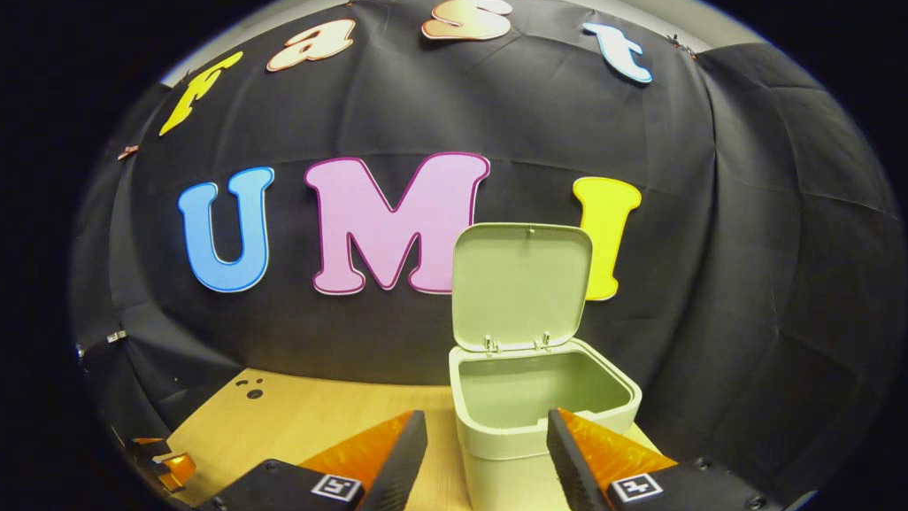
Can you measure the garbage bin at pixel column 530, row 445 to the raised lid at pixel column 521, row 286, in millimeters? Answer in a sentence.
They're about 225 mm apart.

Test: the raised lid width greater than 250 mm?
no

Need the farther of the raised lid and the garbage bin from the camera. Answer in a sentence.
The farther one is the raised lid.

